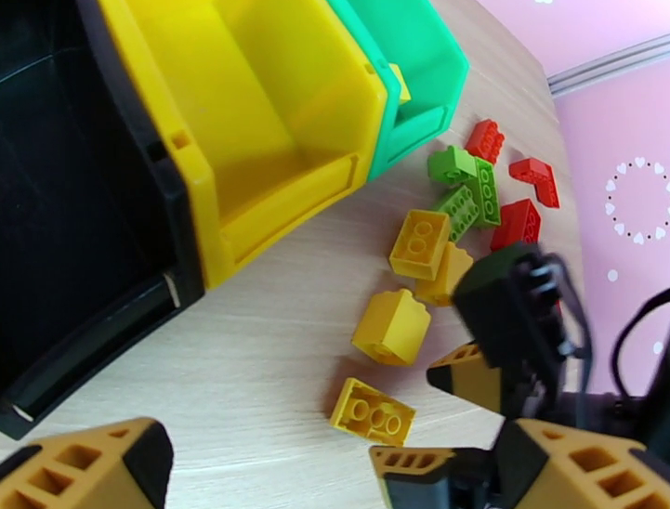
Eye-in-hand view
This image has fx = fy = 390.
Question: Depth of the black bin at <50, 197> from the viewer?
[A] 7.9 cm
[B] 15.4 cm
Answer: [B] 15.4 cm

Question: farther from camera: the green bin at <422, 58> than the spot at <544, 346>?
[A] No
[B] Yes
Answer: [B] Yes

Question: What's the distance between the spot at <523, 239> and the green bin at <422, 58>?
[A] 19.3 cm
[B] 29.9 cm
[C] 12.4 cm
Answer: [A] 19.3 cm

